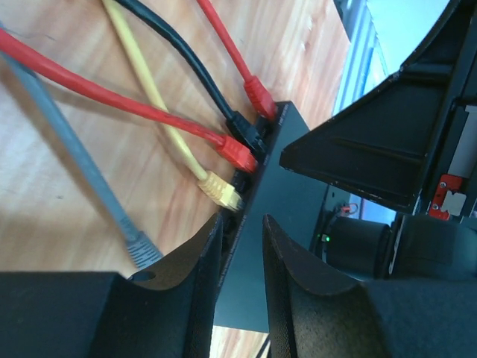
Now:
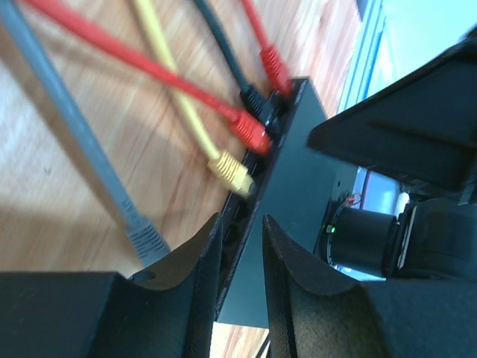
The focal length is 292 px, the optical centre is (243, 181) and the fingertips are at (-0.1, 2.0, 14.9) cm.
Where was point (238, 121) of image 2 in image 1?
[223, 146]
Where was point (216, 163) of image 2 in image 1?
[204, 184]
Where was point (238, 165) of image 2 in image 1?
[225, 184]
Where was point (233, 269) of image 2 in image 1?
[223, 276]
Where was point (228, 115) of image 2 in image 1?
[213, 141]
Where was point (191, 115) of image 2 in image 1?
[179, 143]
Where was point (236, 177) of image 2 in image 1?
[224, 195]
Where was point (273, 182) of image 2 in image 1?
[260, 197]
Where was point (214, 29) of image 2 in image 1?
[197, 70]
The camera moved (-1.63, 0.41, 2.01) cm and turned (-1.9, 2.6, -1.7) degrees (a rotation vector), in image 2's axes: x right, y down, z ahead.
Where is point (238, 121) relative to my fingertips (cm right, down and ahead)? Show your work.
Match in image 1: (223, 146)
Lens distortion: small
With the camera's turn undone = (223, 146) rotated by (1.9, -2.6, 1.7) degrees = (211, 135)
Shift in x = 211 - 238 = -27 px
Pixels from centre = 211 - 243 = -32 px
Depth = (focal length * move right - pixels from centre * move ahead) / shift = (292 * (-1.63) - (-32) * 2.01) / (-27) = (-475.96 - (-64.32)) / (-27) = -411.64 / (-27) = 15.2 cm
Right of the camera = (x - centre x) * depth / focal length = (238 - 243) * 15.2 / 292 = -0.3 cm
Down from the camera = (y - centre y) * depth / focal length = (121 - 181) * 15.2 / 292 = -3.1 cm
Offset = (right, down, depth) - fingertips = (-0.3, -3.1, 15.2) - (-0.1, 2.0, 14.9) = (-0.2, -5.1, 0.3) cm
Is that point where the fingertips would close? no
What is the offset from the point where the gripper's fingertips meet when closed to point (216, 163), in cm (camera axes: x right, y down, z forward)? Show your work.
Match in image 1: (204, 184)
Lens distortion: small
With the camera's turn undone = (204, 184) rotated by (1.9, -2.6, 1.7) degrees = (190, 173)
Shift in x = 190 - 216 = -26 px
Pixels from centre = 190 - 243 = -53 px
Depth = (focal length * move right - pixels from centre * move ahead) / shift = (292 * (-1.63) - (-53) * 2.01) / (-26) = (-475.96 - (-106.53)) / (-26) = -369.43 / (-26) = 14.2 cm
Right of the camera = (x - centre x) * depth / focal length = (216 - 243) * 14.2 / 292 = -1.3 cm
Down from the camera = (y - centre y) * depth / focal length = (163 - 181) * 14.2 / 292 = -0.9 cm
Offset = (right, down, depth) - fingertips = (-1.3, -0.9, 14.2) - (-0.1, 2.0, 14.9) = (-1.2, -2.9, -0.7) cm
Is that point where the fingertips would close? no
